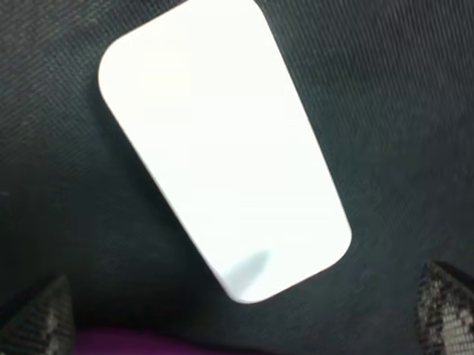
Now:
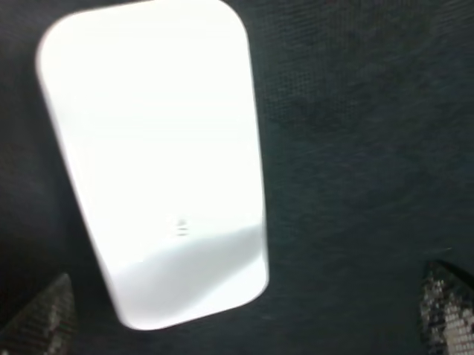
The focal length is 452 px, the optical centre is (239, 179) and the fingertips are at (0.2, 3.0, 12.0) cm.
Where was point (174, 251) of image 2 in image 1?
[264, 231]
